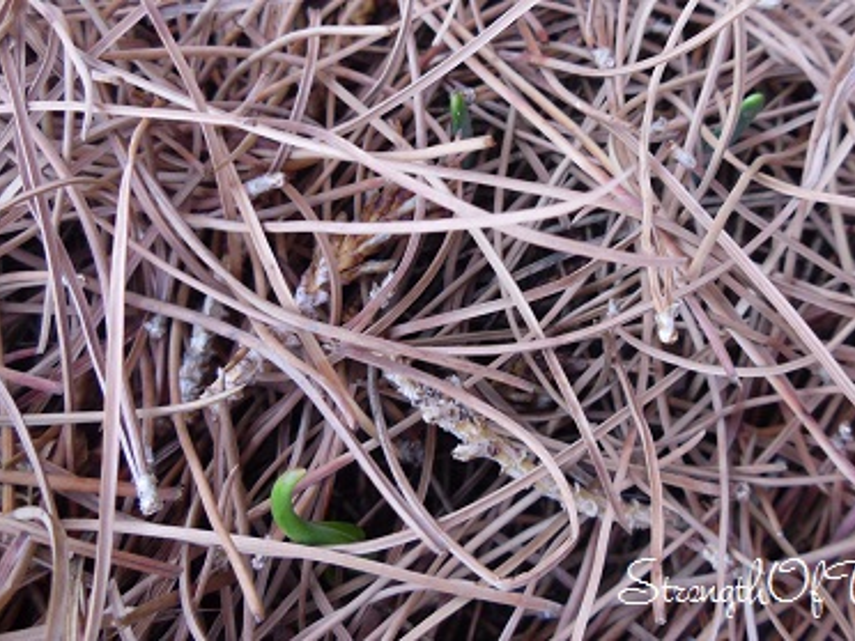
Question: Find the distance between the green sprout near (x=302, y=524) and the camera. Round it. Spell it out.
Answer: Twenty-two centimetres

